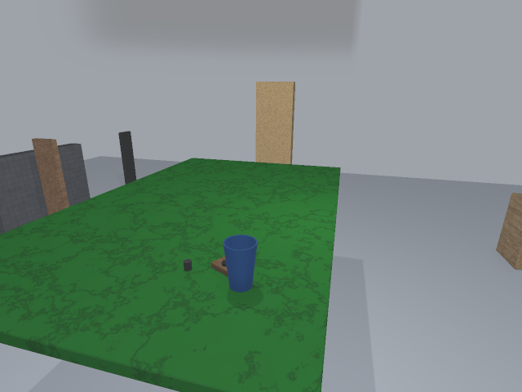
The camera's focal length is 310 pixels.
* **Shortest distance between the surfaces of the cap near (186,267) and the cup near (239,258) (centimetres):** 11.5 centimetres
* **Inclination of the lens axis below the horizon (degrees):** 18°
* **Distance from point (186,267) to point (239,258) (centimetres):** 18.8 centimetres
